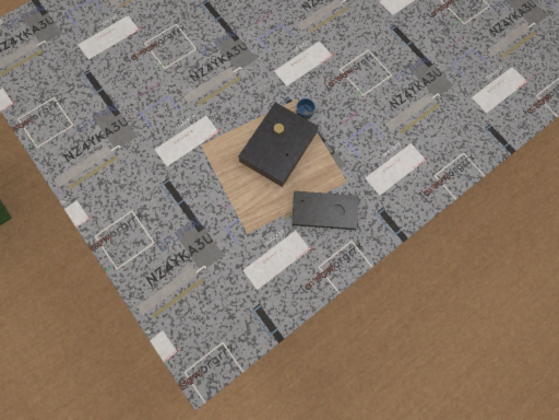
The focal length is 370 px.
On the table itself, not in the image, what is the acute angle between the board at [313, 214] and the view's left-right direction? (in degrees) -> 4
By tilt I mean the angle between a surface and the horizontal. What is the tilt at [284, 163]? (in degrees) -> 0
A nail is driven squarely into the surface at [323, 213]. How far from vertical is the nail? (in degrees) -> 0
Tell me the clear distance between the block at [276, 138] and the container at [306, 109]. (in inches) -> 0.4
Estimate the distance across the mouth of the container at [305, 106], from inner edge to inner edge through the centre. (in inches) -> 1.7
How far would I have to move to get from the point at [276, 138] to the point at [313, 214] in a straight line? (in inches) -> 7.8
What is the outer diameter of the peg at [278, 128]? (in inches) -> 0.9
